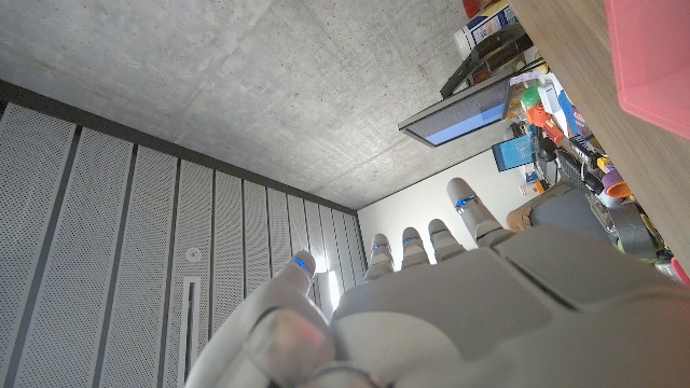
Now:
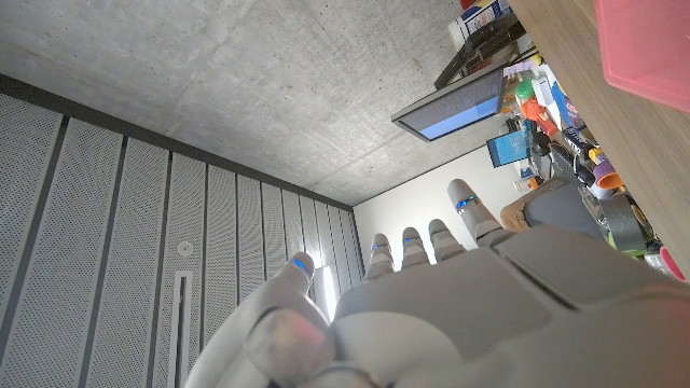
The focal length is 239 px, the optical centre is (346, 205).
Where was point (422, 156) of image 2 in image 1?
[426, 161]
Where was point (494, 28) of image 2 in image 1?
[500, 38]
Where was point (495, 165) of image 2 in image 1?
[500, 169]
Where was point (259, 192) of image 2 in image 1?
[265, 197]
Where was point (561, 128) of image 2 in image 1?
[568, 136]
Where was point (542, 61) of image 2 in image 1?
[549, 70]
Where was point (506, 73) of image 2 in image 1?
[513, 82]
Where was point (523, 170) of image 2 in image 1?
[528, 174]
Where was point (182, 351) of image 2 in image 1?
[191, 352]
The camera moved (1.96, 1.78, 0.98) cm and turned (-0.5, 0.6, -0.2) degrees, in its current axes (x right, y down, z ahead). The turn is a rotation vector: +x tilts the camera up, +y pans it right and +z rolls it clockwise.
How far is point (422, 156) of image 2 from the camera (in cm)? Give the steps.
Same point in image 1: (426, 161)
Lens distortion: small
With the camera's turn undone = (426, 161) rotated by (0.5, -0.6, 0.2) degrees = (424, 159)
Shift in y = 159 - 156 = 3 px, too small to triangulate
Depth ≈ 216.6 cm
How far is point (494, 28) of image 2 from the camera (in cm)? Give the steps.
Same point in image 1: (500, 38)
Lens distortion: small, but non-square pixels can throw off triangulation
Depth ≈ 74.3 cm
